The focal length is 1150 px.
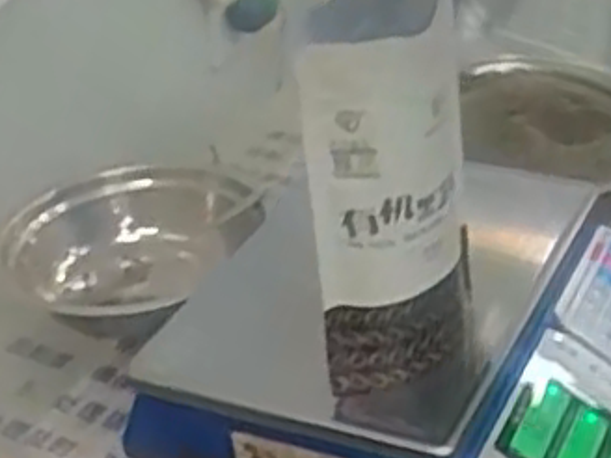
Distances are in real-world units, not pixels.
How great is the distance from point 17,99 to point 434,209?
1.017 m

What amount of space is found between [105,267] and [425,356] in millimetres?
383

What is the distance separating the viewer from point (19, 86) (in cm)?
152.0

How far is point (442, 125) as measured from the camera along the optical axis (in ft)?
1.982

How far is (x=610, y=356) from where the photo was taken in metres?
0.759

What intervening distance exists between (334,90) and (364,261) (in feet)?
0.339

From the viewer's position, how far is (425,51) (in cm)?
58.1

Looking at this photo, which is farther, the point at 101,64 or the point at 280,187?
the point at 101,64

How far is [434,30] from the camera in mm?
577

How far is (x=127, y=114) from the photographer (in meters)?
1.483

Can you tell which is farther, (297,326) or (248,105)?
(248,105)

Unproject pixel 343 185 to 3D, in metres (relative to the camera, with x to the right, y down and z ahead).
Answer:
(0.020, -0.023, 0.603)

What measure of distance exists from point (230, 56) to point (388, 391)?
0.839 metres

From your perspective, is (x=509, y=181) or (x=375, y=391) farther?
(x=509, y=181)

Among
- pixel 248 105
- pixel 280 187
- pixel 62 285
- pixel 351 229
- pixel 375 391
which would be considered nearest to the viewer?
pixel 351 229

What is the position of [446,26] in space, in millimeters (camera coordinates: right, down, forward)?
(71, -103, 581)

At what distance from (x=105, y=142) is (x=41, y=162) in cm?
10.3

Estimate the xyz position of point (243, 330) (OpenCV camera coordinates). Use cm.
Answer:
(-6.0, 9.9, 114.1)

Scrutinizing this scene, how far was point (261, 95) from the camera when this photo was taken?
1454 millimetres

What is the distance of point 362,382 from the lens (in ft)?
2.204

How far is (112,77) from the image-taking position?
146.0 cm

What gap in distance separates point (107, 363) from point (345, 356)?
0.998 feet

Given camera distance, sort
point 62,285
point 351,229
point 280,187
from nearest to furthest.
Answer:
point 351,229
point 62,285
point 280,187
